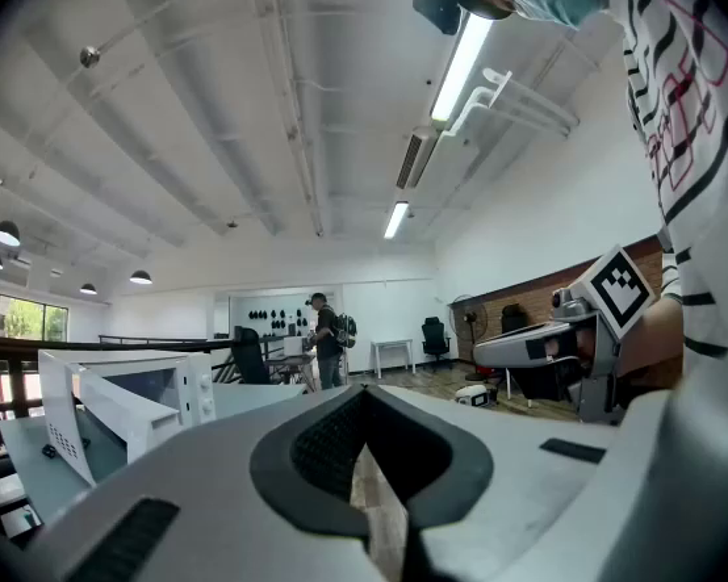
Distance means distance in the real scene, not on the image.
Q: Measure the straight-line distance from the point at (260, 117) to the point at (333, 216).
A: around 2.45 m
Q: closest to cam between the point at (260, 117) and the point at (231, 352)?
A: the point at (231, 352)
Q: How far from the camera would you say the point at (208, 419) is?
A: around 0.47 m
